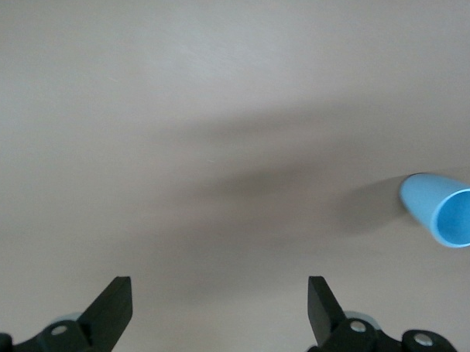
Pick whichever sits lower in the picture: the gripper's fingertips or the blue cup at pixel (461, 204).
The gripper's fingertips.
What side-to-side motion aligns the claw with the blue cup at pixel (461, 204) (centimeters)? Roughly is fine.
Right: 32 cm.
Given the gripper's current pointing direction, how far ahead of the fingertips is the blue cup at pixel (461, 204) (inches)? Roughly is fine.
10 in.
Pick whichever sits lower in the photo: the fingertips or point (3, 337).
Point (3, 337).
